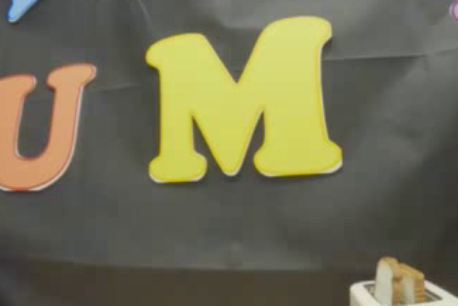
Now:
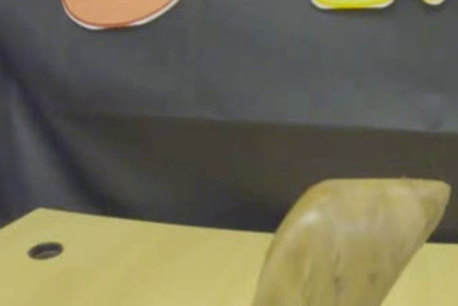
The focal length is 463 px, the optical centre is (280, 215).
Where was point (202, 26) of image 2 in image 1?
[78, 193]
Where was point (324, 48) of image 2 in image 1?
[160, 212]
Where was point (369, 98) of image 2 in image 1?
[189, 247]
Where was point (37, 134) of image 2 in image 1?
out of view
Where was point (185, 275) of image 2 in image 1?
out of view
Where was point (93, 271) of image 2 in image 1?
out of view
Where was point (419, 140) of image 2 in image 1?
[226, 276]
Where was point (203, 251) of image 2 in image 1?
out of view
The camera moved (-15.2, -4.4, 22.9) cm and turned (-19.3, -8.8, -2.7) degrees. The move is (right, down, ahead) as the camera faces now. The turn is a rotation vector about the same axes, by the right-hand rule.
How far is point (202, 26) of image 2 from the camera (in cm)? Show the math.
Same point in image 1: (78, 193)
Lens distortion: too large to triangulate
Depth ≈ 64.2 cm
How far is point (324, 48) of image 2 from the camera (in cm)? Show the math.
Same point in image 1: (160, 212)
Lens distortion: too large to triangulate
Depth ≈ 58.8 cm
